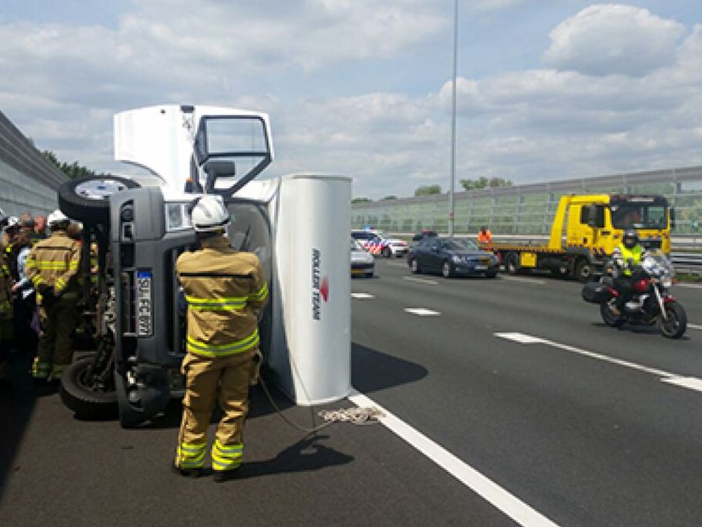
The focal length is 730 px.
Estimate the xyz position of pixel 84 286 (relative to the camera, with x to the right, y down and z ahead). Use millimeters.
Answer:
(-2811, 246, 7751)

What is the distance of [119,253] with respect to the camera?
6.24 m

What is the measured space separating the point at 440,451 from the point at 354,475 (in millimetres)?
851

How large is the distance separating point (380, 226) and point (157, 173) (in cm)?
5458

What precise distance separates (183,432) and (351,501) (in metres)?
1.31

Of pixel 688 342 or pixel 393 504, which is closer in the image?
pixel 393 504

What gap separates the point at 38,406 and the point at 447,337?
6.47 m

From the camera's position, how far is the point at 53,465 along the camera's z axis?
5313 millimetres

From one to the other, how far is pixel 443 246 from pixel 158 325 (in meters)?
21.5

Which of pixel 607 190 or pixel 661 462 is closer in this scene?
pixel 661 462

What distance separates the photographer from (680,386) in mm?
8021

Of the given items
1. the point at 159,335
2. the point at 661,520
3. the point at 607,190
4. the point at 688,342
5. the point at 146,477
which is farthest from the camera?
the point at 607,190

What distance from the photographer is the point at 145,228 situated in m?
6.17

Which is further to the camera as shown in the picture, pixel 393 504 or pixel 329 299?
pixel 329 299

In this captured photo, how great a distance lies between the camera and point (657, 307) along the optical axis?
11872 mm

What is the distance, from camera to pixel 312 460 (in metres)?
5.41

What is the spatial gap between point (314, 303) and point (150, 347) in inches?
65.3

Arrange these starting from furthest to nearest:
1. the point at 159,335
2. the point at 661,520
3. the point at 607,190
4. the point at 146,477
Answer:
the point at 607,190
the point at 159,335
the point at 146,477
the point at 661,520

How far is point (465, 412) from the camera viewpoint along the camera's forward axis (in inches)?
270

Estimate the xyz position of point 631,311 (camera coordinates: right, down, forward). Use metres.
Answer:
(4.73, 0.81, 12.20)

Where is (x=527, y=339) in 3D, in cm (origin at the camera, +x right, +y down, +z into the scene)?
(278, 120, 1144)

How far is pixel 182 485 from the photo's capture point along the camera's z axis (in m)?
4.88

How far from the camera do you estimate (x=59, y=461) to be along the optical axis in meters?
5.39
